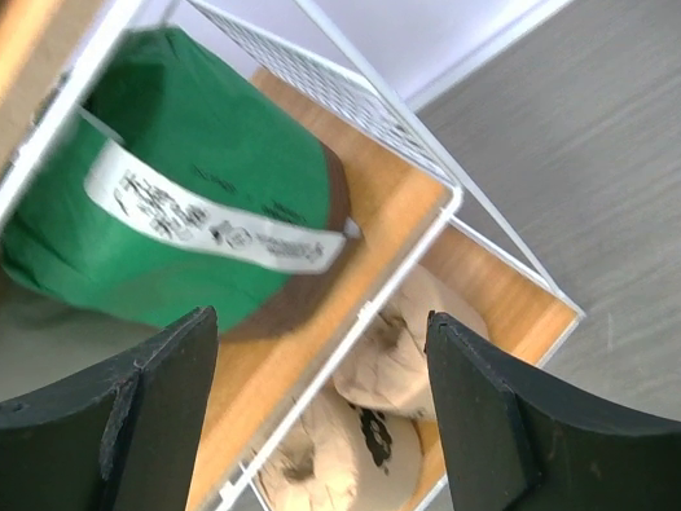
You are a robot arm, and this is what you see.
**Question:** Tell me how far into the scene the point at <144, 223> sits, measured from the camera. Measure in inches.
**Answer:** Looks like 6.0 in.

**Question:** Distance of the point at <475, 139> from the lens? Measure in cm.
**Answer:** 52.8 cm.

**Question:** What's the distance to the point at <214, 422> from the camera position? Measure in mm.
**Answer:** Its depth is about 267 mm.

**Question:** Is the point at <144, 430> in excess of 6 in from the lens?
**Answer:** nope

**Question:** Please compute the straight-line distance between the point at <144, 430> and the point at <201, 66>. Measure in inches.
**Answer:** It comes to 5.3 in.

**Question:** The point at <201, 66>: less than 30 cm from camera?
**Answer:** yep

